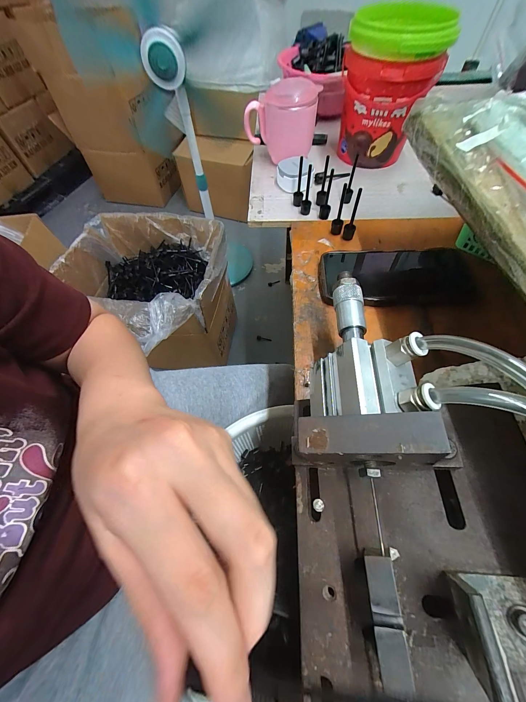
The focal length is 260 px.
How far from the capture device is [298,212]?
0.391 m

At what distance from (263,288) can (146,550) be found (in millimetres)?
1226

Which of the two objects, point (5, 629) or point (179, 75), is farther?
point (179, 75)

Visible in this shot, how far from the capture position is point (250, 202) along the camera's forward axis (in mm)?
402

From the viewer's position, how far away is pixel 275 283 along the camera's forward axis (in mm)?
1246

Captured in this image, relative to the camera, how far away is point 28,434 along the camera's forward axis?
0.195 meters

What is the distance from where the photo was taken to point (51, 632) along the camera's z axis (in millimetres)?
236

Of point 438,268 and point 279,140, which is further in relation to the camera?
point 279,140

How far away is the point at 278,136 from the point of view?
0.437 m

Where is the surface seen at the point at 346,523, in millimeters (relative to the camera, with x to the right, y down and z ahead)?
(56, 115, 175)

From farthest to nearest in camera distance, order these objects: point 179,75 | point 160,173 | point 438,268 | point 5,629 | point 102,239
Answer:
point 160,173 > point 102,239 > point 179,75 > point 438,268 > point 5,629

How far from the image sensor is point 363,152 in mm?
419

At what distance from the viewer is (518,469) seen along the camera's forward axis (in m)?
0.161

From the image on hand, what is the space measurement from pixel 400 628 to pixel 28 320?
12.06 inches

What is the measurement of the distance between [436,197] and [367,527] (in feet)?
1.514

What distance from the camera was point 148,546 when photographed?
3.27 inches

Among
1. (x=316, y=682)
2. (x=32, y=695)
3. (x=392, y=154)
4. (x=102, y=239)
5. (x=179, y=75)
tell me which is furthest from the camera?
(x=102, y=239)

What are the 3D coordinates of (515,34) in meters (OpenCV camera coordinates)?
(0.439, -0.549, 0.455)

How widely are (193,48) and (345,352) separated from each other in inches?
66.39

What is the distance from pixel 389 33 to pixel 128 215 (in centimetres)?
78.9

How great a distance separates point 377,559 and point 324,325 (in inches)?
8.01

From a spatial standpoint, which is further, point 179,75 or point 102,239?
point 102,239

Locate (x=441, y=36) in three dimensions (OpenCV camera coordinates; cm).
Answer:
(20.9, -36.9, 30.8)
